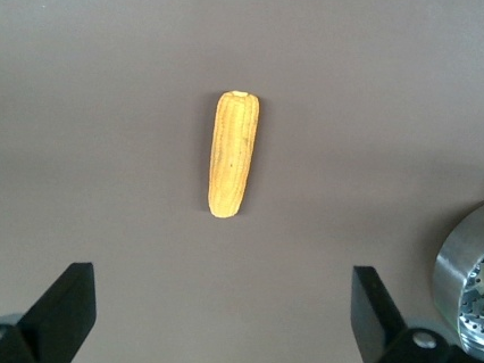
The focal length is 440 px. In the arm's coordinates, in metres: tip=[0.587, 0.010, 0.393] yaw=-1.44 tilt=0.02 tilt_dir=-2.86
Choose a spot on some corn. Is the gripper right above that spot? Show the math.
Corn: pixel (236, 114)
Spot straight below the gripper: (242, 126)
Gap right in the picture: about -0.007 m
Gap up in the picture: about 0.014 m
Picture right, in the arm's axes = (cos(yaw), sin(yaw)) = (cos(-1.44), sin(-1.44)) = (0.130, -0.991)
Picture up, in the arm's axes = (-sin(yaw), cos(yaw)) = (0.991, 0.130)
Move = gap right * picture right + gap up * picture up = -0.007 * (0.130, -0.991) + 0.014 * (0.991, 0.130) = (0.013, 0.009) m
New position = tip + move = (0.587, 0.010) + (0.013, 0.009) = (0.600, 0.019) m
Distance to move = sqrt(0.013^2 + 0.009^2) = 0.016 m
Lined up (within 0.02 m)? 0.016 < 0.02, so yes
